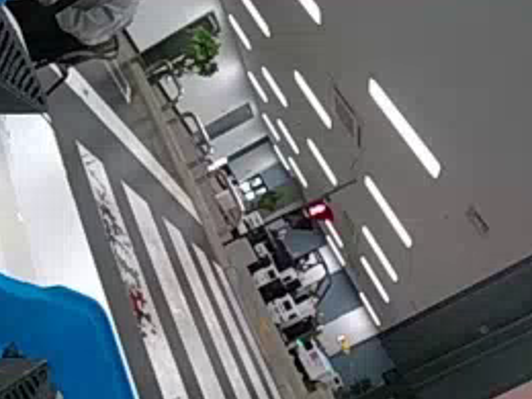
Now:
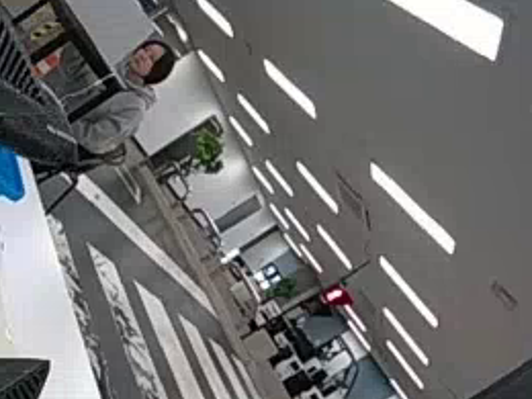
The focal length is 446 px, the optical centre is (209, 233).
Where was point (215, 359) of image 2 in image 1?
[197, 262]
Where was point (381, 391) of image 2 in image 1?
[350, 303]
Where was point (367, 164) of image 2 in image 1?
[366, 80]
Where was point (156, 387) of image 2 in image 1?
[140, 284]
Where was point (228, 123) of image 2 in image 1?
[226, 22]
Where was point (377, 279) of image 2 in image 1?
[360, 197]
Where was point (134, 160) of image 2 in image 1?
[125, 56]
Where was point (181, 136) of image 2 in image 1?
[175, 32]
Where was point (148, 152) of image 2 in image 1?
[140, 48]
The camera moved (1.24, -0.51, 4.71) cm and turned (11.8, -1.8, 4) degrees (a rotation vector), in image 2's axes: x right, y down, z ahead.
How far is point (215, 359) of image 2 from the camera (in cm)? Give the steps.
Same point in image 1: (197, 262)
Lens distortion: small
With the camera's turn undone = (197, 262) rotated by (-11.8, 1.8, -4) degrees = (216, 357)
Disparity in y = 357 - 359 = -2 px, too small to triangulate
Depth by eye ≈ 511.1 cm
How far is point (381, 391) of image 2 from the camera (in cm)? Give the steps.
Same point in image 1: (350, 303)
Lens distortion: small
With the camera's turn undone = (350, 303) rotated by (-11.8, 1.8, -4) degrees = (382, 391)
Disparity in x = 382 - 381 = 1 px, too small to triangulate
Depth by eye ≈ 926.0 cm
